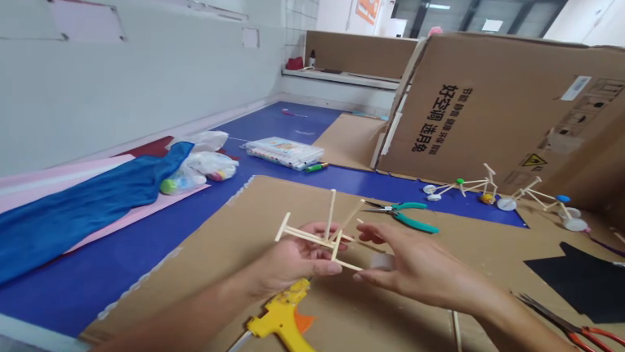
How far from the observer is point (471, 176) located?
2.340 feet

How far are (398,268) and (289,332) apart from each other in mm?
181

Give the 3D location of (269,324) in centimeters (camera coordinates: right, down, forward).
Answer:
(-5.5, 24.8, 31.7)

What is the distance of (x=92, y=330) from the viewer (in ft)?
1.05

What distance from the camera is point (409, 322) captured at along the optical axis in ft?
1.14

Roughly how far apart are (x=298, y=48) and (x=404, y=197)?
1.36 m

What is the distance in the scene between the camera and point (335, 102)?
140.3cm

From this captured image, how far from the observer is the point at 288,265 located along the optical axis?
29.0cm

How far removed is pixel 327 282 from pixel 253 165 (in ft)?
1.63

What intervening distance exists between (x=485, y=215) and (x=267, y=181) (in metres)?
0.55

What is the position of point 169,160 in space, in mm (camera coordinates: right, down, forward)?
(-331, -47, 611)

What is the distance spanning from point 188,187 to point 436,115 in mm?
635

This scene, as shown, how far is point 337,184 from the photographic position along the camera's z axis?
2.385 ft

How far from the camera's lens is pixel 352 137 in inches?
39.77

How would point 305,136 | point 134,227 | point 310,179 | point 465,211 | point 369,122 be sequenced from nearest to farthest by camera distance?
point 134,227 < point 465,211 < point 310,179 < point 305,136 < point 369,122

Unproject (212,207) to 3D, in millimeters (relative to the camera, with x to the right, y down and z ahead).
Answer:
(-209, 88, 544)

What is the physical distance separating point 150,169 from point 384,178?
635mm

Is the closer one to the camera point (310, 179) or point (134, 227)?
point (134, 227)

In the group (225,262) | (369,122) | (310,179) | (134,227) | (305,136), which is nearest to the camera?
(225,262)

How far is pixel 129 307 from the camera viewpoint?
1.113ft

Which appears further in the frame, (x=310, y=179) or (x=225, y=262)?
(x=310, y=179)

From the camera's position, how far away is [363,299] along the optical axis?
1.228 ft
